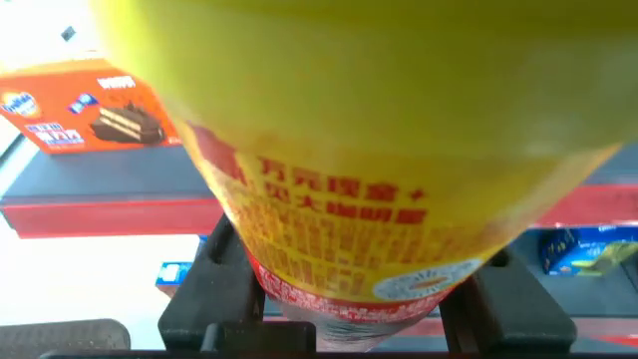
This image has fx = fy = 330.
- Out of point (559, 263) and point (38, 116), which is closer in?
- Point (38, 116)
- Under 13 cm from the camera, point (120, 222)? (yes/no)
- No
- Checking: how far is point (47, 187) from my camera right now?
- 33.1 cm
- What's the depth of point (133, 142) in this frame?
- 35.1 cm
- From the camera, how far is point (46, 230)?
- 33.7 cm
